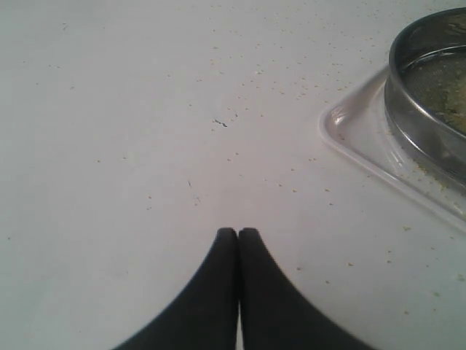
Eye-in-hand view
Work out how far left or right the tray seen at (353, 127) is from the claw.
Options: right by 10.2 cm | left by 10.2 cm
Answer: right by 10.2 cm
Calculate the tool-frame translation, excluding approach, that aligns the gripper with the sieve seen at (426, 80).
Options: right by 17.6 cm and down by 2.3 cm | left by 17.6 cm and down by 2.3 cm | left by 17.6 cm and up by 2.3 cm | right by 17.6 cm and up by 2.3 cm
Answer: right by 17.6 cm and up by 2.3 cm
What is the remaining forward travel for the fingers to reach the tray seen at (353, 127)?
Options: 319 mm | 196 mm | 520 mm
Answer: 196 mm
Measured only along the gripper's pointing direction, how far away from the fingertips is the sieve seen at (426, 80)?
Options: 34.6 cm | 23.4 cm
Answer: 23.4 cm
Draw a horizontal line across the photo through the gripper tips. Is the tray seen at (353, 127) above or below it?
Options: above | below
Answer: above
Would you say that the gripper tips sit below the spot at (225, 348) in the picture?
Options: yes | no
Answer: no
